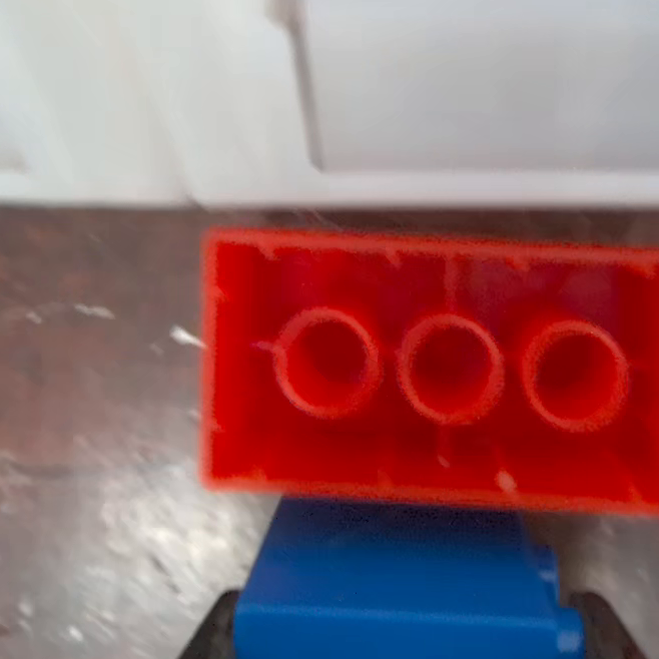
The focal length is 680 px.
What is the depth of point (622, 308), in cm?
9.2
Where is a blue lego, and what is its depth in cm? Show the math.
Position in the image: (409, 634)
Edge pixels: (235, 618), (582, 630)
Apparent size = sqrt((582 - 235)^2 + (630 - 618)^2) = 347 px
Real size ≈ 4.2 cm
Distance = focal length * real size / apparent size = 680 * 4.2 / 347 = 8.2 cm
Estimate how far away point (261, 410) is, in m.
0.092
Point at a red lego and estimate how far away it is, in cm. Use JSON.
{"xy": [416, 371], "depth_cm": 8.9}
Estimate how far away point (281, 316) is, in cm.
9.2
